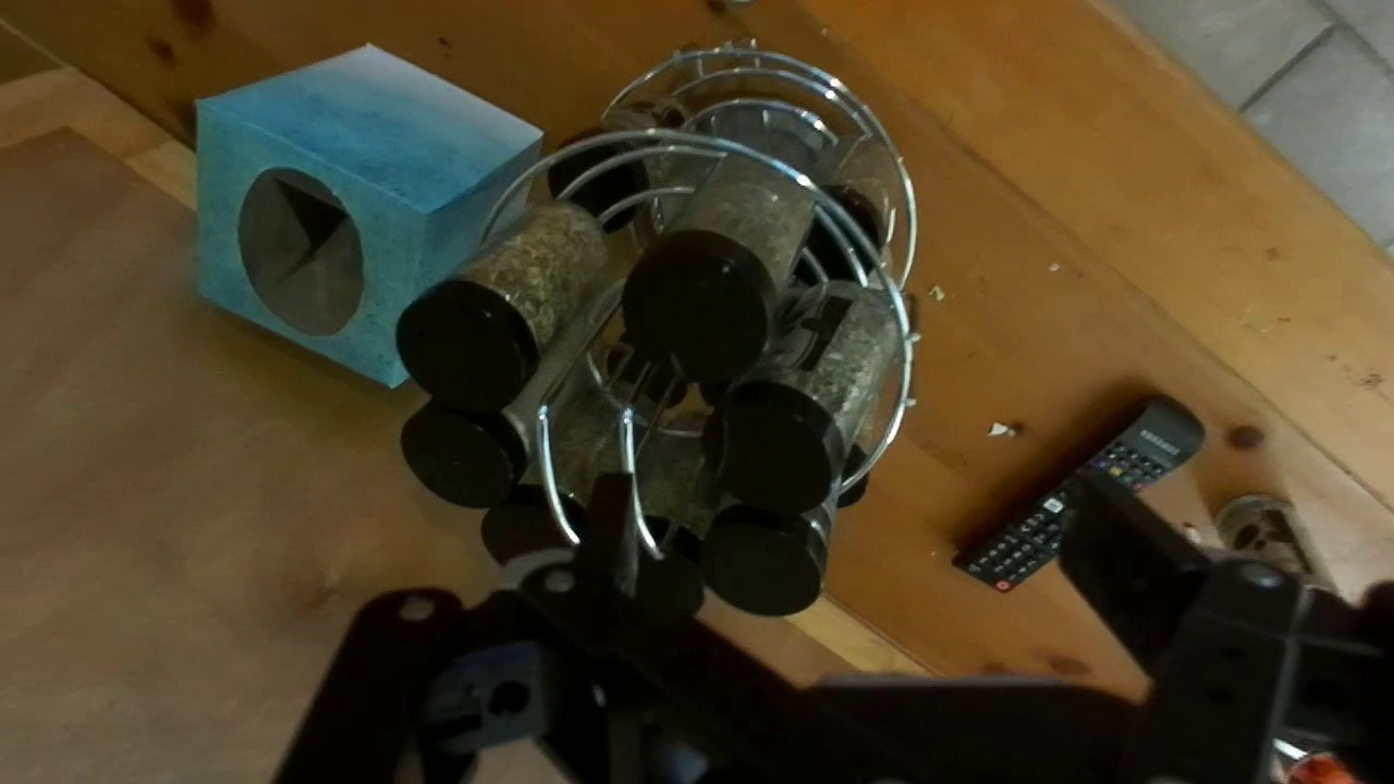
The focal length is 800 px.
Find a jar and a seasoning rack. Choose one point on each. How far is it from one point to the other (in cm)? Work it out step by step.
Jar: pixel (481, 325), depth ≈ 24.7 cm
Seasoning rack: pixel (733, 63), depth ≈ 39.7 cm
Difference across the image ≈ 16.6 cm
Depth difference = 39.7 - 24.7 = 15.0 cm
Straight-line distance = √(difference across the image² + depth difference²) = √(16.6² + 15.0²) = 22.4 cm
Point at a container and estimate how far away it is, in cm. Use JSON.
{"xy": [786, 420], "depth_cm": 23.9}
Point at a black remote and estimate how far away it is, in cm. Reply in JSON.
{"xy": [1159, 442], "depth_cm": 44.0}
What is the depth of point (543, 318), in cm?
26.6
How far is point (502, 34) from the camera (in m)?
0.421
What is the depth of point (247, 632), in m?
0.378
